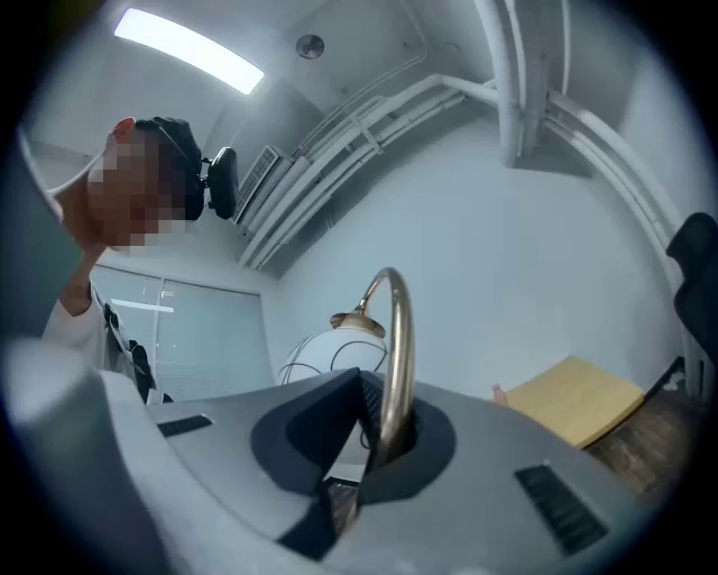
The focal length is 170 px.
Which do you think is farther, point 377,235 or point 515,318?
point 377,235

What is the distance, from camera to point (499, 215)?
0.932m

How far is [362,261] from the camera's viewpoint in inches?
62.26

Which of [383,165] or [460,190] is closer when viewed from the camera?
[460,190]

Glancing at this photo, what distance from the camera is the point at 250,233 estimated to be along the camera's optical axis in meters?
2.296

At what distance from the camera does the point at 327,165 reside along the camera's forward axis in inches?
59.38

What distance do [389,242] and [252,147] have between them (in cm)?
196.8

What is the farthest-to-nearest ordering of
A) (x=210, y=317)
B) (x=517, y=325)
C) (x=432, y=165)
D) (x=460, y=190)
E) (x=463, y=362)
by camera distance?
(x=210, y=317), (x=432, y=165), (x=460, y=190), (x=463, y=362), (x=517, y=325)

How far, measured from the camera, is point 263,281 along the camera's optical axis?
2283 mm

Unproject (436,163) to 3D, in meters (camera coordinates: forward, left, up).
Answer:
(1.261, -0.679, 1.103)

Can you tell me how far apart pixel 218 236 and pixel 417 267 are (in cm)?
270.9

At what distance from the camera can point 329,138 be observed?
4.270 ft

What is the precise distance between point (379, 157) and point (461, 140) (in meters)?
0.903

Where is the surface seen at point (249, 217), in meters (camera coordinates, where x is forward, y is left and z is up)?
(1.730, 1.339, 0.816)

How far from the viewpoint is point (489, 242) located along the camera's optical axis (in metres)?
0.965

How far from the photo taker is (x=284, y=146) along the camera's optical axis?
1.563 m

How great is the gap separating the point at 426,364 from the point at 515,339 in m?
0.602
